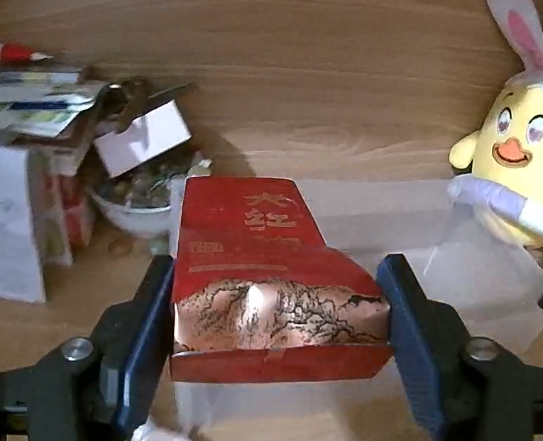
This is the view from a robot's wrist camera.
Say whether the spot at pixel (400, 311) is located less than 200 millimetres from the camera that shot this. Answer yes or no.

Yes.

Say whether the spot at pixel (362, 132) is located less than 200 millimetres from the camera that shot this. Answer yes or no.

No.

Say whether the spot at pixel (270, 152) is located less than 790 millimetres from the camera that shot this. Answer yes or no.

Yes.

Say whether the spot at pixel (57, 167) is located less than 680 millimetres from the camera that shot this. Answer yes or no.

Yes.

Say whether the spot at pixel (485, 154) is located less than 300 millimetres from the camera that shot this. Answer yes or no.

No.

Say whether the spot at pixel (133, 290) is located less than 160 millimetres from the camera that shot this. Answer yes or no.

No.

